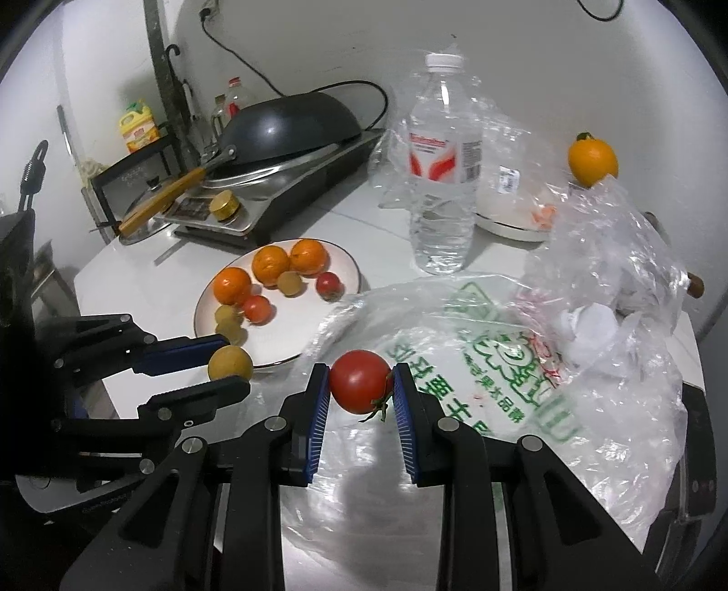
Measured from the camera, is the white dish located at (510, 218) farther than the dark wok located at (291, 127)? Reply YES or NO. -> NO.
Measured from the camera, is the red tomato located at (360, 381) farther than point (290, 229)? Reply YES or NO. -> NO.
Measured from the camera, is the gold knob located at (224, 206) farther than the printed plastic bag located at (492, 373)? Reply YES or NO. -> YES.
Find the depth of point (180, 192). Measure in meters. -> 0.381 m.
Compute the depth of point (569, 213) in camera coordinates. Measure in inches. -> 6.9 in.
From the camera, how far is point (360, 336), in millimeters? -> 217 mm.
